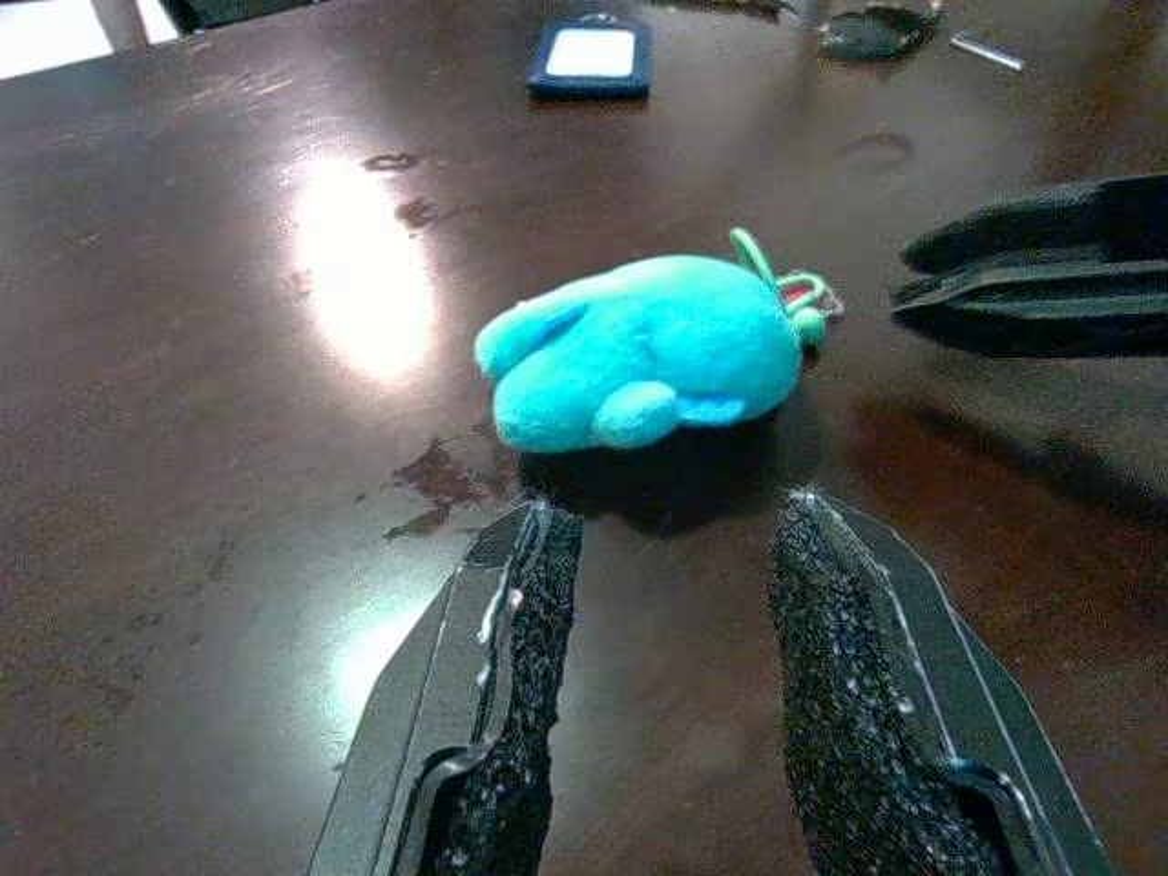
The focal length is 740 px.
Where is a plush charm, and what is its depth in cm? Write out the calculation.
Position in the image: (646, 347)
Edge pixels: (636, 263), (687, 425)
Apparent span = √((687 − 636)² + (425 − 263)²) = 170 px
True span ≈ 5.1 cm
Depth = focal length × true span ÷ apparent span = 740 × 5.1 ÷ 170 = 22.2 cm
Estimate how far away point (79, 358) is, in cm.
27.0
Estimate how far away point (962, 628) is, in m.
0.08
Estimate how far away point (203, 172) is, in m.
0.38
